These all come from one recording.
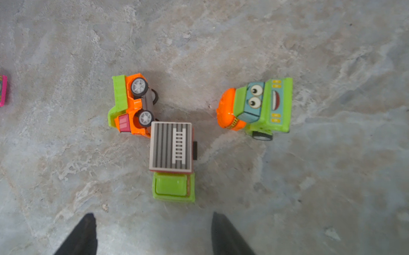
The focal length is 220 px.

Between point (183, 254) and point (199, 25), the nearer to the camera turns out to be point (183, 254).
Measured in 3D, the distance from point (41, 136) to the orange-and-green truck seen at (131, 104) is 10 centimetres.
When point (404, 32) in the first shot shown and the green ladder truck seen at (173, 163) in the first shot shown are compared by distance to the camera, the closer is the green ladder truck seen at (173, 163) in the first shot shown.
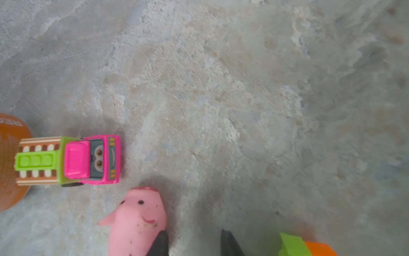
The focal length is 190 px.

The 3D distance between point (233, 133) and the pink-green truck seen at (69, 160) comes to 10 centimetres.
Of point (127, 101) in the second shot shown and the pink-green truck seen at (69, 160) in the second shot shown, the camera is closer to the pink-green truck seen at (69, 160) in the second shot shown.
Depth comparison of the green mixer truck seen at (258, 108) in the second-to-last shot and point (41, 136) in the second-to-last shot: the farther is point (41, 136) in the second-to-last shot.
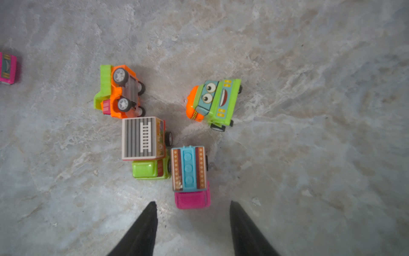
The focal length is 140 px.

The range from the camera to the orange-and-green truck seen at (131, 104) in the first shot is 15 centimetres.
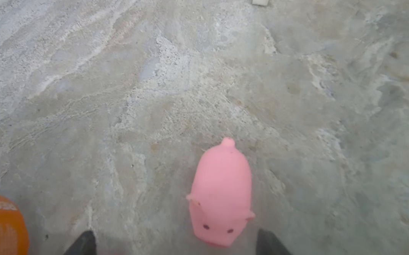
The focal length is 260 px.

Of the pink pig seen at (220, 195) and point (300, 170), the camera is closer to the pink pig seen at (220, 195).
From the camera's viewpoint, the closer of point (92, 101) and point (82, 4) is point (92, 101).
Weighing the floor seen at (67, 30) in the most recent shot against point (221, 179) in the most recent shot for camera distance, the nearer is point (221, 179) in the most recent shot.
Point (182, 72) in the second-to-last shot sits 15 centimetres from the camera.
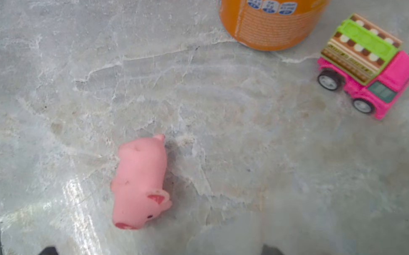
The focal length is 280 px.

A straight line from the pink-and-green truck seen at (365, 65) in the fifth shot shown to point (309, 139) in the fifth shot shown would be 5 centimetres long.
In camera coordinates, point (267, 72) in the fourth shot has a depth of 18 centimetres.
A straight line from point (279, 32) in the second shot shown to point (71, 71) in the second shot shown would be 15 centimetres long.
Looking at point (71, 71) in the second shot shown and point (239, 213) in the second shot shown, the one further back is point (71, 71) in the second shot shown.
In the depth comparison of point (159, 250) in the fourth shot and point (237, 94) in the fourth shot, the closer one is point (159, 250) in the fourth shot.
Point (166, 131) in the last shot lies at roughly 18 centimetres from the camera.
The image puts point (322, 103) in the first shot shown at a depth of 18 centimetres.
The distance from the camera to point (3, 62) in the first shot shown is 18 centimetres.
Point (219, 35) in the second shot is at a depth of 13 centimetres.
